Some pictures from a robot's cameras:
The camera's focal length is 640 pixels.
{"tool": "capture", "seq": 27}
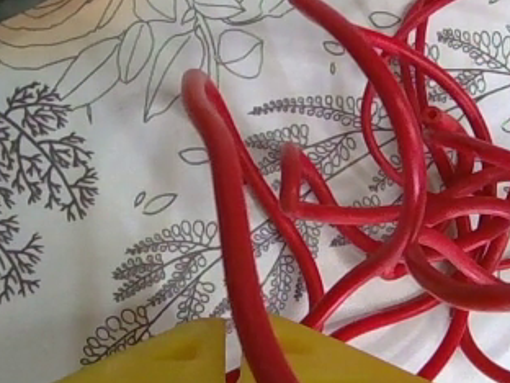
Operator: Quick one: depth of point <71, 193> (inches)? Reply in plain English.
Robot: It's 4.1 inches away.
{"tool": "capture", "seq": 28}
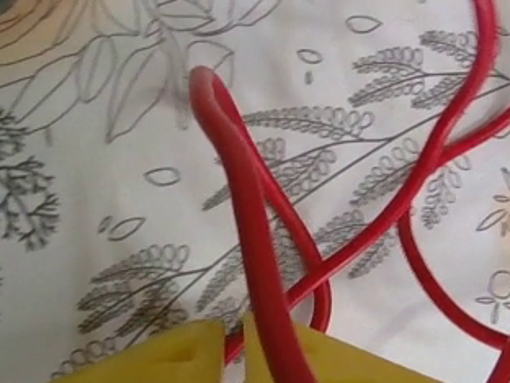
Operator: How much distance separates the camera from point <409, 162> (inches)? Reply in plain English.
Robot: It's roughly 4.8 inches from the lens.
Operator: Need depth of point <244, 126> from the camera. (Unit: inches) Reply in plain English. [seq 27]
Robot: 4.5 inches, roughly.
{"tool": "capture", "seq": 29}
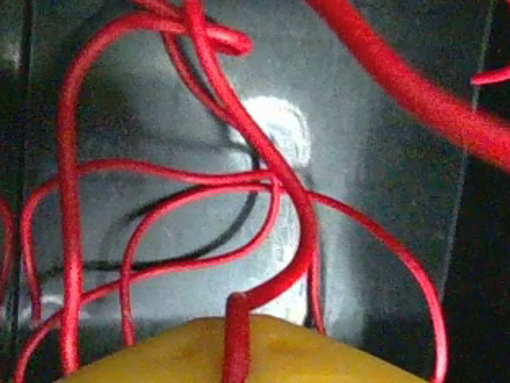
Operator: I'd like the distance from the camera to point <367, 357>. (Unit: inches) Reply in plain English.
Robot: Roughly 3.1 inches from the viewpoint.
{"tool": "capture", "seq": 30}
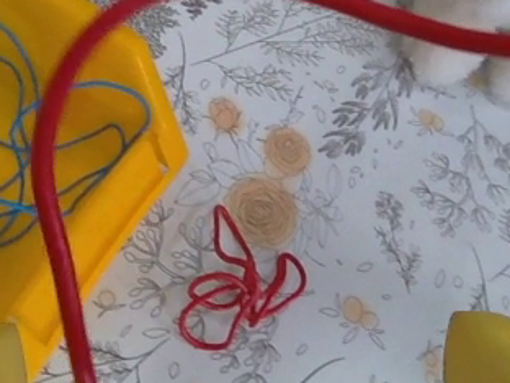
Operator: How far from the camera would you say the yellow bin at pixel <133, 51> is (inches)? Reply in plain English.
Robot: About 9.5 inches from the camera.
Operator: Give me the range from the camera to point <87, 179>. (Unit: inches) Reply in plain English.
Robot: Roughly 11.3 inches from the viewpoint.
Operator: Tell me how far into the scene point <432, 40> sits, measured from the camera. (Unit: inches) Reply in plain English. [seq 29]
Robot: It's about 5.4 inches away.
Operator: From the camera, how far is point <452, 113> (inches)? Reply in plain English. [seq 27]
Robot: Estimated at 5.2 inches.
